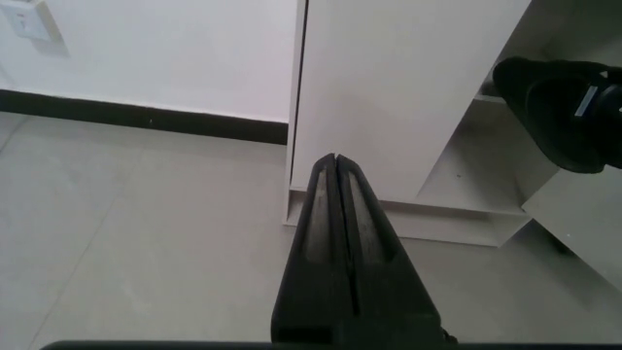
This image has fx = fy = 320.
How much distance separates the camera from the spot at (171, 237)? 21.3 inches.
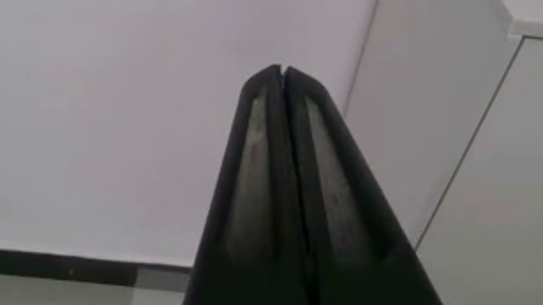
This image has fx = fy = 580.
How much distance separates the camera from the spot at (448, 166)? 13.5 inches.
